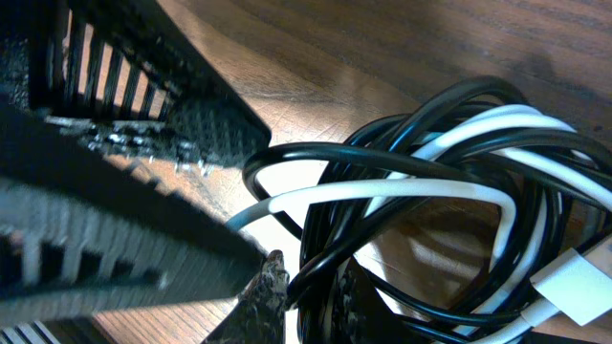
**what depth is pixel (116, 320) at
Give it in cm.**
The depth is 20 centimetres.

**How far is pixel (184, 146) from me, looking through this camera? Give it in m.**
It's roughly 0.09 metres from the lens.

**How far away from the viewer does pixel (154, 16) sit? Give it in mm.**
I'd estimate 72 millimetres.

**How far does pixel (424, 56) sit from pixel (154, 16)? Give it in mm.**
Close to 79 millimetres.

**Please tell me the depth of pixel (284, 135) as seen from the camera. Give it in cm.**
Estimated at 12 centimetres.

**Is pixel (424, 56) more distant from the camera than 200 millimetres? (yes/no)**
No

